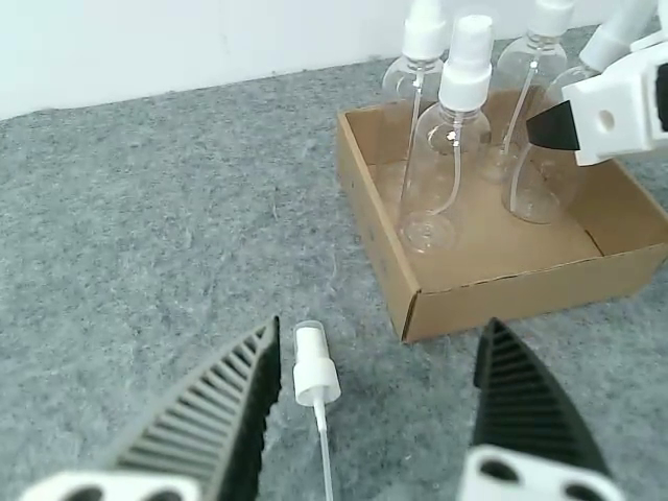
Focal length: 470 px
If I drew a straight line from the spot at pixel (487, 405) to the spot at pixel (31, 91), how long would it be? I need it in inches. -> It comes to 20.3 inches.
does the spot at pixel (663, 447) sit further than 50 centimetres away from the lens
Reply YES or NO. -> NO
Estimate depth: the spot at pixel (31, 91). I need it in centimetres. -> It's roughly 45.1 centimetres from the lens.
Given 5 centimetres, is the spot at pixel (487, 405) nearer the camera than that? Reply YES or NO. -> NO
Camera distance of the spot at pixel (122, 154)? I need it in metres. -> It's roughly 0.412 metres from the lens.
